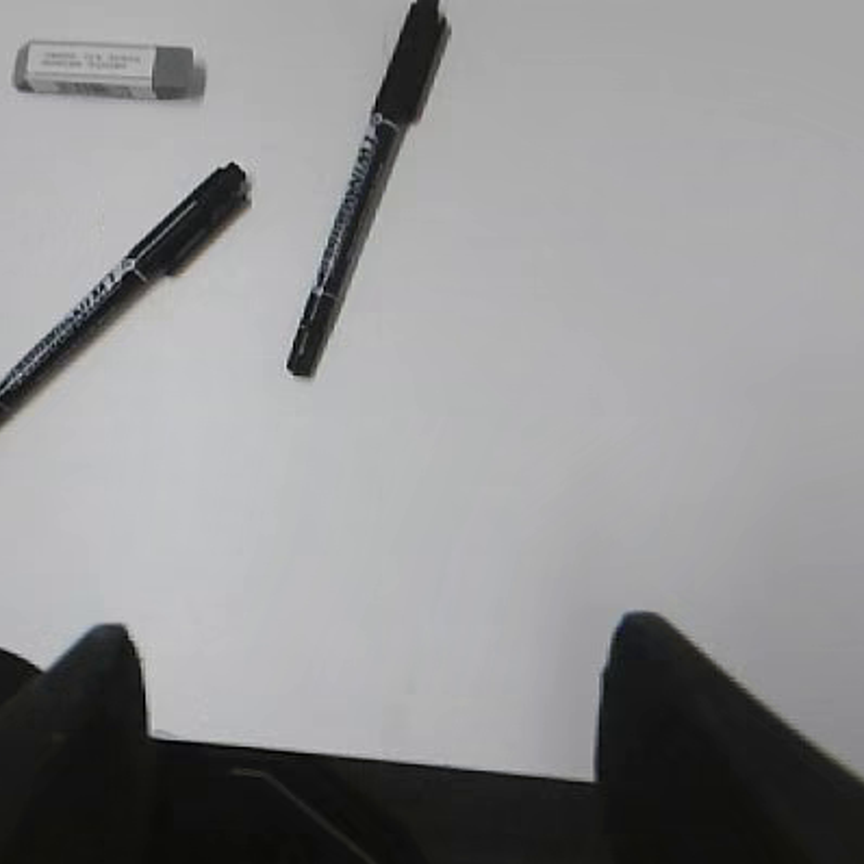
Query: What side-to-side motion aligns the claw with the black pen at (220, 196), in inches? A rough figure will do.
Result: 2 in left, approximately.
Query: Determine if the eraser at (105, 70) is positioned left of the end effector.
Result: yes
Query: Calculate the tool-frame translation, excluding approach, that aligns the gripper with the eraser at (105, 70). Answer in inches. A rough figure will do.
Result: Move the gripper 3 in left and 2 in up.
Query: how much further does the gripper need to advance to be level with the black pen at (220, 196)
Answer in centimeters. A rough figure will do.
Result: Approx. 26 cm.
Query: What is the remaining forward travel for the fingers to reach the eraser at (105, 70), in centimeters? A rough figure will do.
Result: The eraser at (105, 70) is 29 cm ahead.
